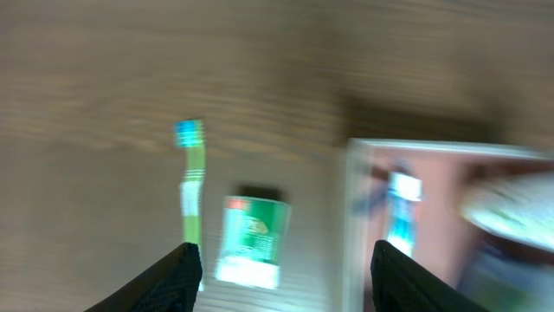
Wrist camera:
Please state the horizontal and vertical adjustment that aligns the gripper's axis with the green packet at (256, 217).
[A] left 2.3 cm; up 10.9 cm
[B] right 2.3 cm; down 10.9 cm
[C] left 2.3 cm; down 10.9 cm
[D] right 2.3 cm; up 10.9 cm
C
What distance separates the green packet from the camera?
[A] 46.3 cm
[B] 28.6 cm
B
